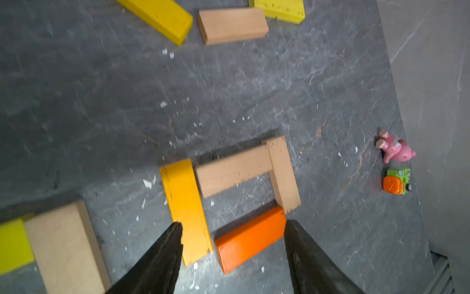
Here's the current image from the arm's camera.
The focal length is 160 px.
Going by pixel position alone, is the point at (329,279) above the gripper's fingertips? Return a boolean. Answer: False
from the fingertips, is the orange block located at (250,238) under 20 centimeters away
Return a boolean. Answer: True
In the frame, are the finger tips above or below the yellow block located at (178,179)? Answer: Below
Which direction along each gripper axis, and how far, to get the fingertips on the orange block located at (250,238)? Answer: 1.8 centimeters to the right, 8.5 centimeters down, 5.5 centimeters forward
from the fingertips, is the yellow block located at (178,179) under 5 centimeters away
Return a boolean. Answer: False
